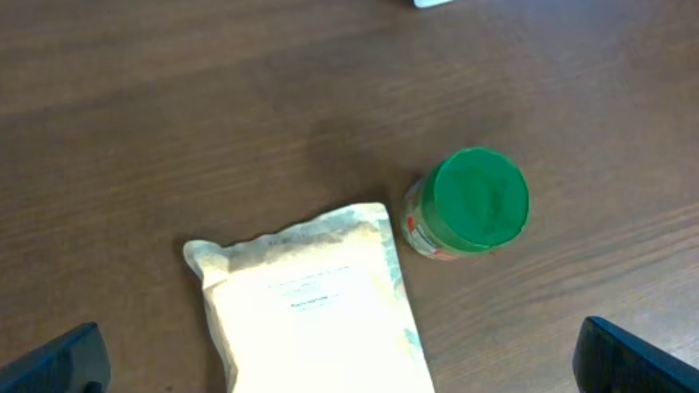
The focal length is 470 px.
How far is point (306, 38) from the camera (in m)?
0.405
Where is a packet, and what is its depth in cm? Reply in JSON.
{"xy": [309, 312], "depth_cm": 32.5}
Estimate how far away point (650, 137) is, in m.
0.433
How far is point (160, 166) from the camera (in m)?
0.358
